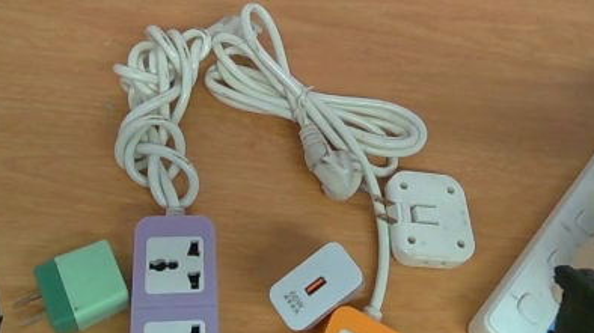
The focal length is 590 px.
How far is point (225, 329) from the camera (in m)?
0.36
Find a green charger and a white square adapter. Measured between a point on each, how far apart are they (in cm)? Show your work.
Green charger: at (79, 287), depth ≈ 33.6 cm
White square adapter: at (431, 216), depth ≈ 40.5 cm
Offset in the image plane ≈ 22.2 cm
Depth offset = 40.5 - 33.6 = 6.9 cm
Straight-line distance = sqrt(offset in the image plane^2 + depth offset^2) = sqrt(22.2^2 + 6.9^2) = 23.2 cm
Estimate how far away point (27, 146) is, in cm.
41.1
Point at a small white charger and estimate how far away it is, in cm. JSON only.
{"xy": [317, 284], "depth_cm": 32.7}
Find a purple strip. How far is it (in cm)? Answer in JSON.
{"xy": [174, 315], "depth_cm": 33.1}
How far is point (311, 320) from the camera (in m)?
0.32
